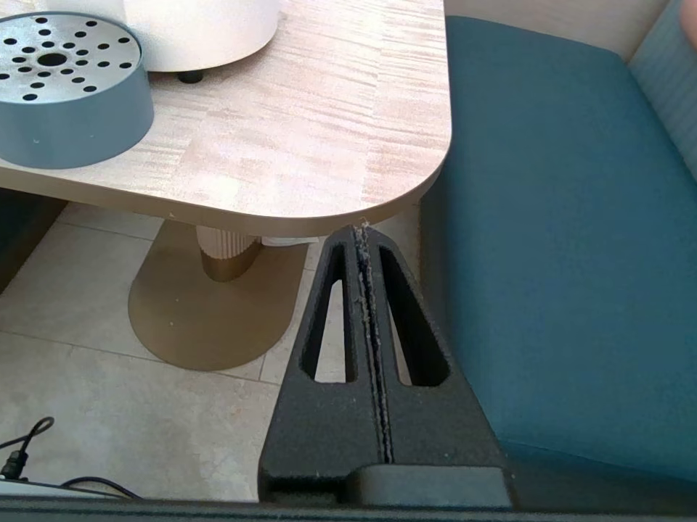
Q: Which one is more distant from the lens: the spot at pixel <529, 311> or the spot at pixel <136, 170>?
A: spot at pixel <529, 311>
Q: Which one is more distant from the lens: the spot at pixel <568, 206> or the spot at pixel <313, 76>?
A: spot at pixel <568, 206>
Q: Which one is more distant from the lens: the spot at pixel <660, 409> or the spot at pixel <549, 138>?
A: spot at pixel <549, 138>
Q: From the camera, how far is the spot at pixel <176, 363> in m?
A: 1.010
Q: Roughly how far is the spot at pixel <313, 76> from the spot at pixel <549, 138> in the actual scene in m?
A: 0.660
